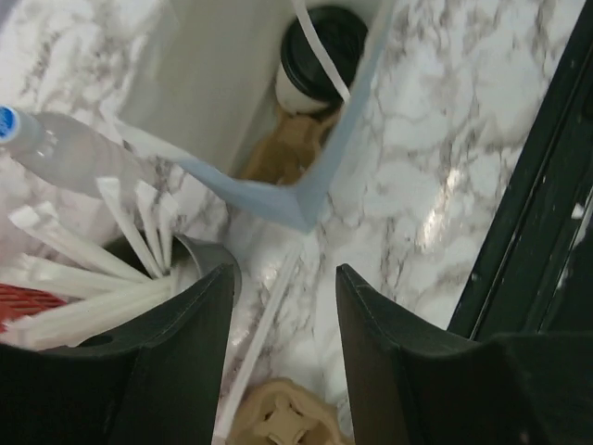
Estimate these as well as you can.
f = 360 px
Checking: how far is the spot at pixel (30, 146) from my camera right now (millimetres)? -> 277 millimetres
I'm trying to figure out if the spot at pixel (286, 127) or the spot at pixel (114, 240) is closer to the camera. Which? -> the spot at pixel (114, 240)
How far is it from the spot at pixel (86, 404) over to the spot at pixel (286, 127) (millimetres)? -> 402 millimetres
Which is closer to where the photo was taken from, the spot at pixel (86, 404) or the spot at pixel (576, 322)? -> the spot at pixel (86, 404)
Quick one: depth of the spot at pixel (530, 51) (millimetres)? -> 466 millimetres
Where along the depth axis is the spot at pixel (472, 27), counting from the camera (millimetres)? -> 473 millimetres
